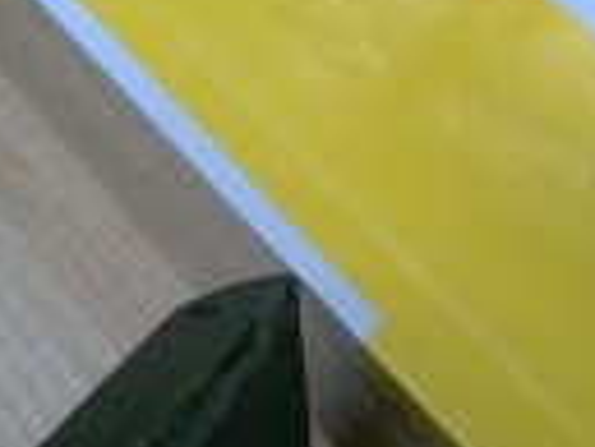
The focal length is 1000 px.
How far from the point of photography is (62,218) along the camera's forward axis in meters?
0.12

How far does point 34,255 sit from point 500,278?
57 mm

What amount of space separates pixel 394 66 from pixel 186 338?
38 millimetres

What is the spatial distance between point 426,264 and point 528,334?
1.2 cm

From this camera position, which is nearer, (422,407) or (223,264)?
(422,407)

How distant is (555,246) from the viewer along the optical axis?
0.09 metres

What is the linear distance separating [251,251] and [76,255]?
0.064 ft

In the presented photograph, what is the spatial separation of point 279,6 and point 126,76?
0.02 metres

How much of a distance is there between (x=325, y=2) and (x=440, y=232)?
0.100 feet

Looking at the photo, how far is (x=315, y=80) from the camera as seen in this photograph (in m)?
0.11

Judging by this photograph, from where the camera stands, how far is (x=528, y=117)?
0.10 metres

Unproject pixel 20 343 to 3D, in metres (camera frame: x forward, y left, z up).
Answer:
(0.119, 0.029, -0.013)

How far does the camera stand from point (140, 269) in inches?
4.72

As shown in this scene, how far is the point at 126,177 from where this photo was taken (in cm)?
12.6

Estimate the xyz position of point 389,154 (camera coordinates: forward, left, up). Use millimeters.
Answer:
(102, -9, 7)

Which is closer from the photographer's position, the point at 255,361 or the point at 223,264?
the point at 255,361

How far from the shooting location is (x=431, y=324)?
93 millimetres

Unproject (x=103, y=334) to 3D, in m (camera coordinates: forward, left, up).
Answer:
(0.117, 0.020, -0.012)

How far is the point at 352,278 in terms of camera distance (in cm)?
8.9

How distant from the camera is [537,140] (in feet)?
0.32
